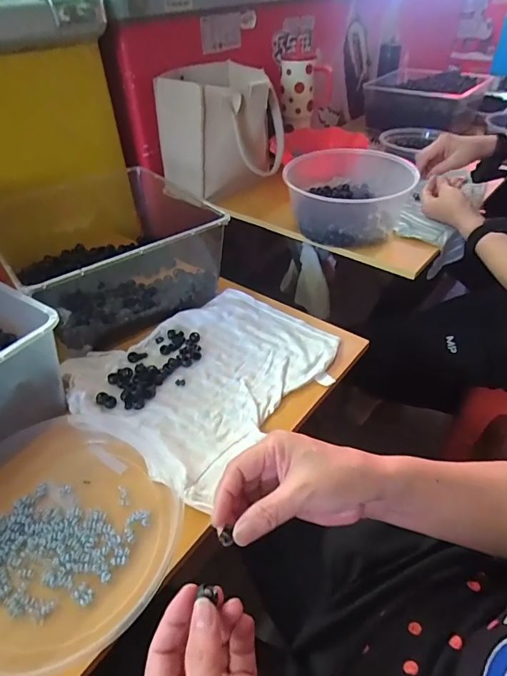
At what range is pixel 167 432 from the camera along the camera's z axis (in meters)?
0.492

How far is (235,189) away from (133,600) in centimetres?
73.0

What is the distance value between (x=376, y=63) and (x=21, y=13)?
1.132m

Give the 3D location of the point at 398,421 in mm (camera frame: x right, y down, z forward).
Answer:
(363, 209, 1056)

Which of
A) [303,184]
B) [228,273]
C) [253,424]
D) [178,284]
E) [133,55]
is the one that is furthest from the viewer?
[228,273]

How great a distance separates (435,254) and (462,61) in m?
1.878

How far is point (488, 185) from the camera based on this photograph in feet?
2.873

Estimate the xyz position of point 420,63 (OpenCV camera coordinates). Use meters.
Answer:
(0.719, -1.182, 1.815)

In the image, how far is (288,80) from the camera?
1.050 meters

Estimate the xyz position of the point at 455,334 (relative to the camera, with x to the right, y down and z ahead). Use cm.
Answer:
(36.4, -0.6, 75.6)

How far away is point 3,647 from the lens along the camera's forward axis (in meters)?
0.346

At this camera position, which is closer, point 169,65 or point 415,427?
point 169,65

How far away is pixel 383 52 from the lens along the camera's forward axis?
1401 millimetres

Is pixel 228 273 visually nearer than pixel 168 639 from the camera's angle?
No

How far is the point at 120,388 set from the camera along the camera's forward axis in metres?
0.548

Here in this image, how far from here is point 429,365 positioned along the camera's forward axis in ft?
2.568

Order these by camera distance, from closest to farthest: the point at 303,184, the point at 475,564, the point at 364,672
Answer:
the point at 364,672 < the point at 475,564 < the point at 303,184

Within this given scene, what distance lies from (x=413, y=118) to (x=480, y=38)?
120.9 cm

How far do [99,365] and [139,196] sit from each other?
0.419 metres

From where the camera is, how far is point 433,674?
0.902 ft

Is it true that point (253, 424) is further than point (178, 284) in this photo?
No

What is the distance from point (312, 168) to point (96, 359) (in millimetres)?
627

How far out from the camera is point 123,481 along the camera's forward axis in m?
0.450
